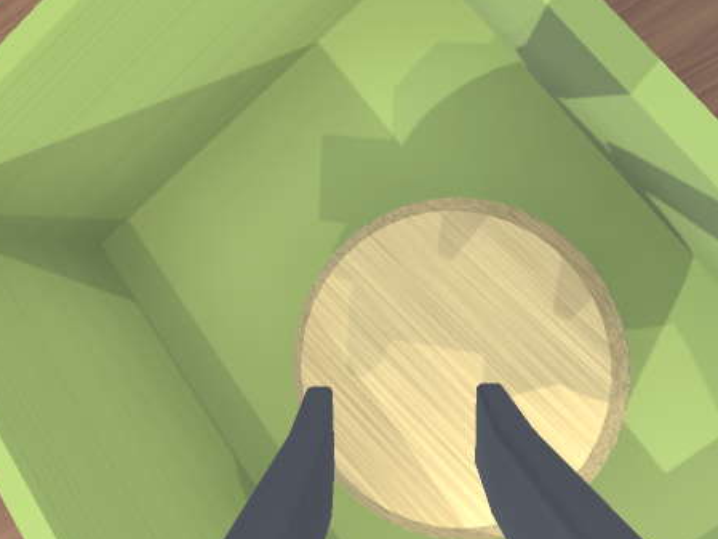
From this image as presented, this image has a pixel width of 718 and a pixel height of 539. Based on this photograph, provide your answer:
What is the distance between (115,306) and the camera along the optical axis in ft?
0.796

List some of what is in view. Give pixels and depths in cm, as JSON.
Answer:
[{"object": "bin", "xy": [275, 130], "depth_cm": 24.4}, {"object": "can", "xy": [448, 335], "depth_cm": 18.6}]

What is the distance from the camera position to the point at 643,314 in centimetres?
20.4

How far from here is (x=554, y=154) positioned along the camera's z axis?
21.5cm

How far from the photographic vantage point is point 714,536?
0.641 ft

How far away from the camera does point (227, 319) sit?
9.64 inches

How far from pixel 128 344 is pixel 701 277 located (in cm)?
16.6

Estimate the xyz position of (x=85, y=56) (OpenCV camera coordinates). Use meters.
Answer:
(-0.066, -0.052, 0.183)

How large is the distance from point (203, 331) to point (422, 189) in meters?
0.085

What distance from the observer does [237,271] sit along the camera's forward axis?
0.803ft

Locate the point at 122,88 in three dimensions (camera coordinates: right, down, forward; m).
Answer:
(-0.063, -0.048, 0.201)

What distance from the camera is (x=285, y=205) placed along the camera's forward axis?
0.241 m

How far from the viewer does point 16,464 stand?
16.5 centimetres
